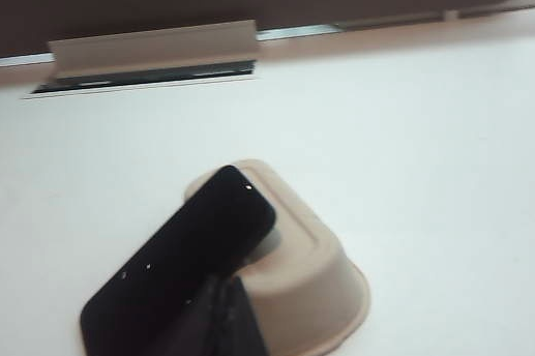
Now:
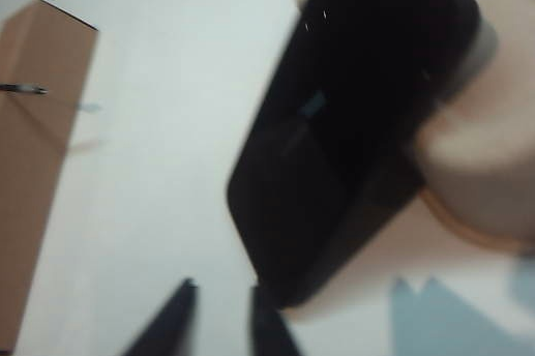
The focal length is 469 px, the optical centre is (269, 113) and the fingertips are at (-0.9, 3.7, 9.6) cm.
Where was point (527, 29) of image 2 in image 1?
[294, 237]
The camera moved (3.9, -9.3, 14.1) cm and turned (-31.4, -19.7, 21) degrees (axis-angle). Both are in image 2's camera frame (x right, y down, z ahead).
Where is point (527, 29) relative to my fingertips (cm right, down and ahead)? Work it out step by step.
In image 1: (294, 237)
Lens distortion: small
Corrected for the turn = (294, 237) rotated by (31.4, 19.7, -21) degrees = (466, -77)
Shift in y = -77 − 29 = -106 px
Pixels from centre = -77 − 113 = -190 px
Depth = (focal length × move down − pixels from centre × move ahead) ÷ shift = (469 × (-9.3) − (-190) × 14.1) ÷ (-106) = (-4361.7 − (-2679)) ÷ (-106) = -1682.7 ÷ (-106) = 15.9 cm
Right of the camera = (x − centre x) × depth ÷ focal length = (527 − 269) × 15.9 ÷ 469 = 8.7 cm
Down from the camera = (y − centre y) × depth ÷ focal length = (29 − 113) × 15.9 ÷ 469 = -2.8 cm
From the fingertips = (right, down, depth) − fingertips = (8.7, -2.8, 15.9) − (-0.9, 3.7, 9.6) = (9.6, -6.5, 6.3) cm
Is that point where the fingertips would close? no
